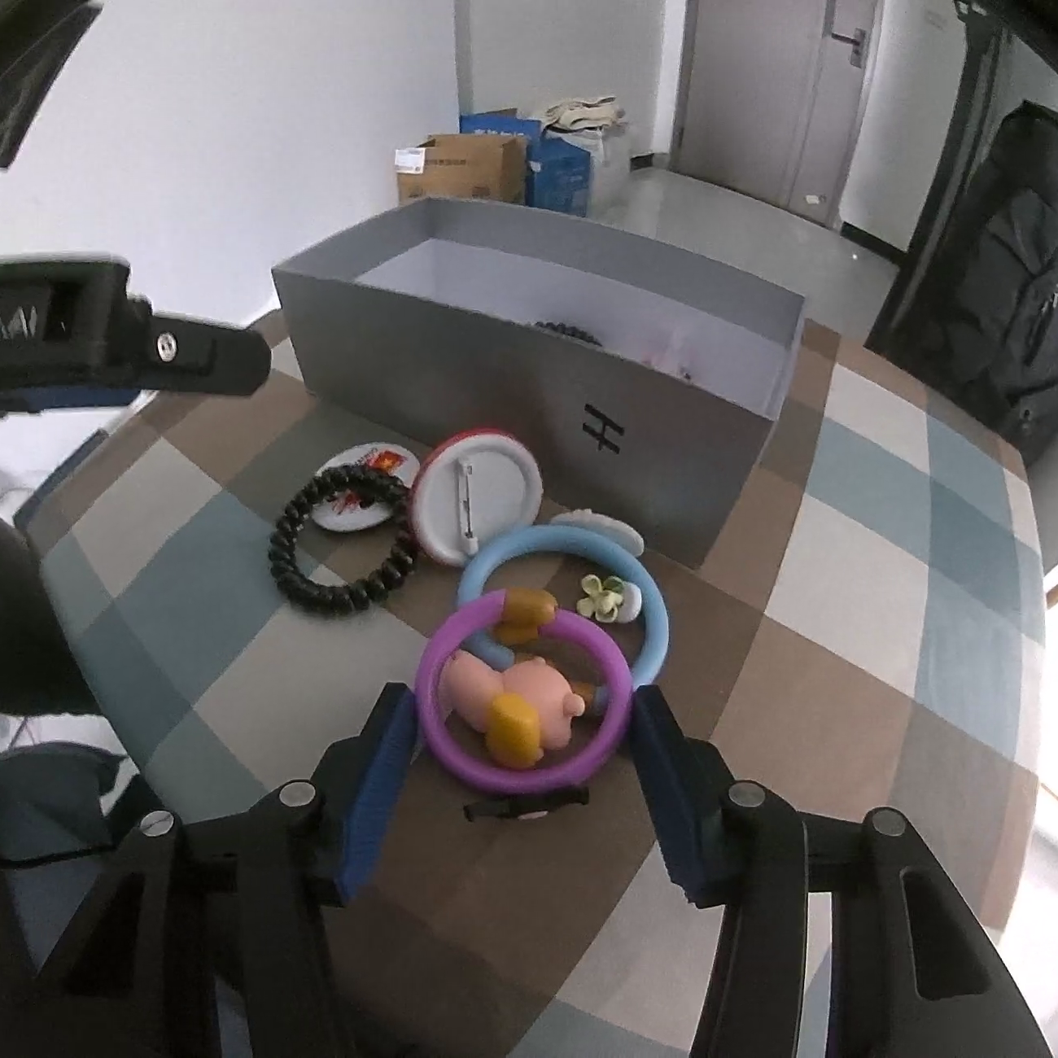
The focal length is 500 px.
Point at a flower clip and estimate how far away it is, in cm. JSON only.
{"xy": [603, 599], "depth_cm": 13.8}
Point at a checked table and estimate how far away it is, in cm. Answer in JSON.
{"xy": [919, 652], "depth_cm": 13.6}
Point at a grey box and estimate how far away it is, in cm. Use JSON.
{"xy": [512, 383], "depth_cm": 13.6}
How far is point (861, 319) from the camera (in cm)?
109.8
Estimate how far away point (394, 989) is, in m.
0.086
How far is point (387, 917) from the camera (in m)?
0.097
